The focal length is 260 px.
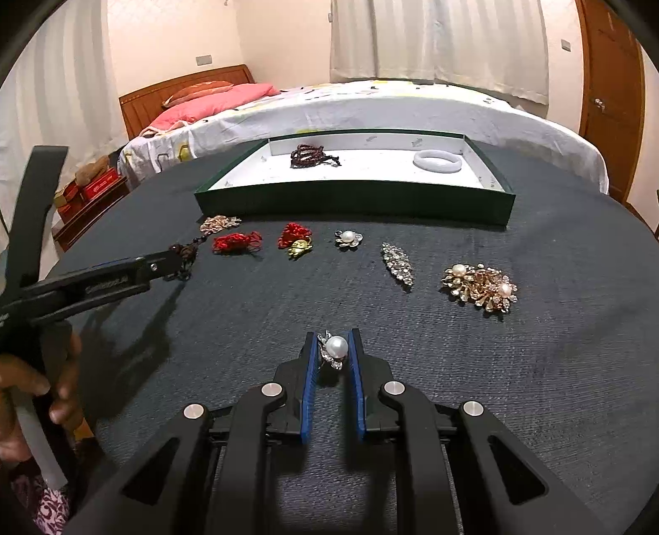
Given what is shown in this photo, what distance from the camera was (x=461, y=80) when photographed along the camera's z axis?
4.143 ft

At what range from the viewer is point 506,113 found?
40.6 centimetres

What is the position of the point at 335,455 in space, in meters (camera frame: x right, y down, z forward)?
(0.002, 0.085, 0.094)

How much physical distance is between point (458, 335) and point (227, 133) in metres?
0.874

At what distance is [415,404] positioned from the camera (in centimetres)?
6.5

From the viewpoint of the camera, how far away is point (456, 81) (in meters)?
1.291

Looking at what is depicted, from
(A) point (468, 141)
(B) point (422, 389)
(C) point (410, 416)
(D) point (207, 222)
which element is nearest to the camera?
(C) point (410, 416)

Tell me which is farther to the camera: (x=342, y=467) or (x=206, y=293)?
(x=206, y=293)

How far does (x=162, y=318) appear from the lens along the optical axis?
169 millimetres

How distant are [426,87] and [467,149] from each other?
4.431ft

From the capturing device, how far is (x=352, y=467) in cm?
8.8

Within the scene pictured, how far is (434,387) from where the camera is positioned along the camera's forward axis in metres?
0.110

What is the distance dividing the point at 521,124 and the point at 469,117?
0.440 feet

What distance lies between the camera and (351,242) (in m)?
0.199

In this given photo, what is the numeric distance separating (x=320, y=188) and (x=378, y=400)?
0.186 m

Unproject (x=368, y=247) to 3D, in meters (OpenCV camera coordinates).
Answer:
(0.031, -0.016, 0.198)

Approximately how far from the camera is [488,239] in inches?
7.37

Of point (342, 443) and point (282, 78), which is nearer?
point (342, 443)

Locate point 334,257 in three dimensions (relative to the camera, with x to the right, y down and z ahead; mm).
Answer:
(4, -8, 194)

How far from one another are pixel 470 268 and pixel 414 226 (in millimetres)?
67

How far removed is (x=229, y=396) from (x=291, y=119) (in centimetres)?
71.0

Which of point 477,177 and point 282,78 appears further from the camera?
point 282,78

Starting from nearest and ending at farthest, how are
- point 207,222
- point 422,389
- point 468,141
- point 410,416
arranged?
point 410,416 → point 422,389 → point 207,222 → point 468,141
